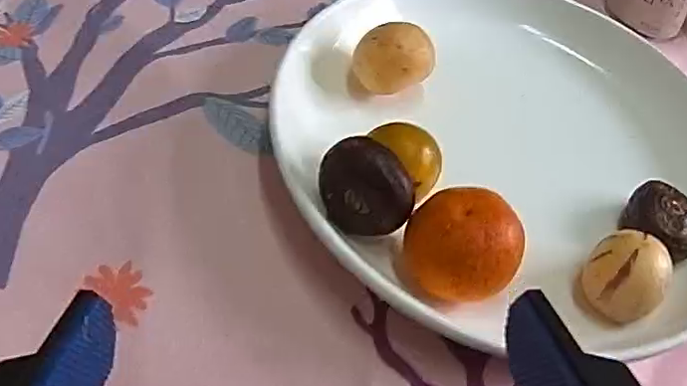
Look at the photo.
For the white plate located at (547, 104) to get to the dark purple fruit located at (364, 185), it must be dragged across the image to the left.
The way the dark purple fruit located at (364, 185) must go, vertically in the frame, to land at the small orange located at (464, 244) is down.
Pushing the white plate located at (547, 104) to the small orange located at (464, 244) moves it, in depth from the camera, closer
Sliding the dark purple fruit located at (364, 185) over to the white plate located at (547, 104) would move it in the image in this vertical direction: up.
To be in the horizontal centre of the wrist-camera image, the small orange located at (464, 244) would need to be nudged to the left.
